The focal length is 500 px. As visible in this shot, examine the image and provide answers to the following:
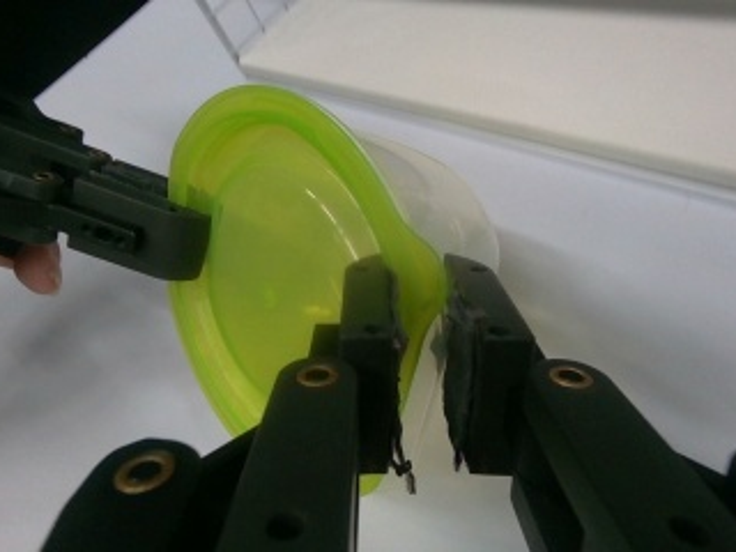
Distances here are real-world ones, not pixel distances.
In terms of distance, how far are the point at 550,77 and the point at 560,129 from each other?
0.034m

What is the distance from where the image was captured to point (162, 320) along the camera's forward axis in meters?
0.240

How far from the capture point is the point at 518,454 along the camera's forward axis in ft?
0.253

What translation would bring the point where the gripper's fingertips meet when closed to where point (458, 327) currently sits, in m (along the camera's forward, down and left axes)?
(-0.025, 0.003, -0.008)

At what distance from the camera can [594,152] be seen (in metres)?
0.203

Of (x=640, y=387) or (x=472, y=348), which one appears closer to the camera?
(x=472, y=348)

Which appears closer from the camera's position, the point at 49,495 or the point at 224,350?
the point at 224,350

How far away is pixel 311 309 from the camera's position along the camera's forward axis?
13.3 centimetres

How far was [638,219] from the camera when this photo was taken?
18.9cm

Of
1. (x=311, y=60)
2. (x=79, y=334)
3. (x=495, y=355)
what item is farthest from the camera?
(x=311, y=60)

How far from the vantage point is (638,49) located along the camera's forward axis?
0.707ft

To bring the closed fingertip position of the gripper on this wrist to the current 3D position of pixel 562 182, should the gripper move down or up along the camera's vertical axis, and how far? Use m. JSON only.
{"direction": "up", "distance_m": 0.045}

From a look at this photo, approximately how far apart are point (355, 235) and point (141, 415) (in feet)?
0.492

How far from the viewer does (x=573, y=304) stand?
0.587 ft

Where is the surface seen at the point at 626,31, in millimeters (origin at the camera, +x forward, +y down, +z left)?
(223, -110, -116)

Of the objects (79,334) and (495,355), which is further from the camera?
(79,334)

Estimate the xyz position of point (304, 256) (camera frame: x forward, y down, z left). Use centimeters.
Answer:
(13.4, -0.5, 1.7)

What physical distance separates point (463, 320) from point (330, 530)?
46 mm

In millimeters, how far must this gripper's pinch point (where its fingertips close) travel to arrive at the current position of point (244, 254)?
60

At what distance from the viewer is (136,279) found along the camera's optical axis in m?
0.262

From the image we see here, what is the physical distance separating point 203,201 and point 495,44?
17.3cm

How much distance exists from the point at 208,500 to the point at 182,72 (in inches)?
14.79

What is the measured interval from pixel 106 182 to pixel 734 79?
9.00 inches

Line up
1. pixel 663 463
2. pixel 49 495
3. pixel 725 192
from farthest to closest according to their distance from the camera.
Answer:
pixel 49 495 > pixel 725 192 > pixel 663 463

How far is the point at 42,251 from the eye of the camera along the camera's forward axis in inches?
6.97

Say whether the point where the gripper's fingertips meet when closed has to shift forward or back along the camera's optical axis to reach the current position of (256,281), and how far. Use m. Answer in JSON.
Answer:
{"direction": "forward", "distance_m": 0.035}

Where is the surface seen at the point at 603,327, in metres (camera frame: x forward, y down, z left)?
(0.171, 0.018, -0.081)
